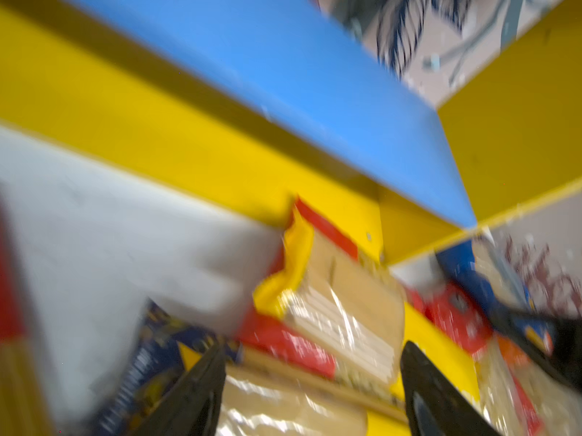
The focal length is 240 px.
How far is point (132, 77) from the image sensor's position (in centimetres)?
27.6

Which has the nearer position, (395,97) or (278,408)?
(278,408)

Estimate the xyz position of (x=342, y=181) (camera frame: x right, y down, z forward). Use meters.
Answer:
(0.083, -0.054, 0.380)

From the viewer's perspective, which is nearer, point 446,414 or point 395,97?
point 446,414

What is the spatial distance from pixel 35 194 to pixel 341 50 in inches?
11.73

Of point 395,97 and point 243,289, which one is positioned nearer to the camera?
point 243,289

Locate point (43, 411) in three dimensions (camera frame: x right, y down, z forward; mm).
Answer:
(-142, 104, 157)

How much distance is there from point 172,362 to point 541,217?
854 mm

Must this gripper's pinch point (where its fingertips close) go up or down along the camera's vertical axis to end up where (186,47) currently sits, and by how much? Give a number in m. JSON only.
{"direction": "up", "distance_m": 0.142}

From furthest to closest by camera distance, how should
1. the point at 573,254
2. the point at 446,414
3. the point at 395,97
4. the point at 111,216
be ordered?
the point at 573,254 > the point at 395,97 > the point at 111,216 > the point at 446,414

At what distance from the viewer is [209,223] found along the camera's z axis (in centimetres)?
26.2

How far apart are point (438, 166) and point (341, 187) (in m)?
0.142

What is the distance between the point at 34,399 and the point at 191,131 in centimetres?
23.1

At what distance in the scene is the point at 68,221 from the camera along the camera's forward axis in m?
0.208

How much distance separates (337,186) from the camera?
0.369 metres

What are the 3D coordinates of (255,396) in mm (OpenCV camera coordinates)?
(-23, 110, 167)

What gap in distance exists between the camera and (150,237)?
9.05 inches

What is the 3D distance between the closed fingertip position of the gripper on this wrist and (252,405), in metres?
0.100

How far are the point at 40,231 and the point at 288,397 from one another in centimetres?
21.4

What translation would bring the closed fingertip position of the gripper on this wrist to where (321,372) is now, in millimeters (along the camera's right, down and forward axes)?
(20, 77, 121)

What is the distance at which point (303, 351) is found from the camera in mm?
210

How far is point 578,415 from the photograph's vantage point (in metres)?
0.367

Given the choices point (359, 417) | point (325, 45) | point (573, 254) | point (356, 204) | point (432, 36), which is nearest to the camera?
point (359, 417)

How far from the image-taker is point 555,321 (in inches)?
8.03

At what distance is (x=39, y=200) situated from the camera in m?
0.205

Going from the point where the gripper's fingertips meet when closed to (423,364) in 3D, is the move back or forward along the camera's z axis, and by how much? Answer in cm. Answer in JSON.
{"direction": "back", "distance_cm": 1.8}

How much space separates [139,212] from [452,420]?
254 mm
